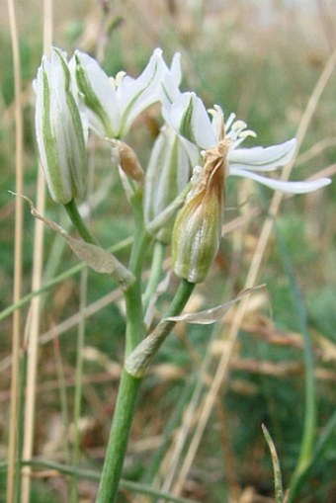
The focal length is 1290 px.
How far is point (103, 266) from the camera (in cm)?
16.6
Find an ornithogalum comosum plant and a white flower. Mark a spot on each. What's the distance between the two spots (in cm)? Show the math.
Ornithogalum comosum plant: pixel (149, 195), depth: about 17.9 cm
White flower: pixel (235, 131), depth: about 18.3 cm
Gap in the image plane: about 1.5 cm
Depth gap = 18.3 - 17.9 = 0.4 cm
Total distance = sqrt(gap in the image plane^2 + depth gap^2) = sqrt(1.5^2 + 0.4^2) = 1.6 cm
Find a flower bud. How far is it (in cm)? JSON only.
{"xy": [60, 129], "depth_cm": 16.6}
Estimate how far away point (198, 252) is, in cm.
16.4
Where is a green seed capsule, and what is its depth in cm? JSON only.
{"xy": [201, 219], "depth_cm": 16.3}
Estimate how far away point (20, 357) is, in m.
0.207
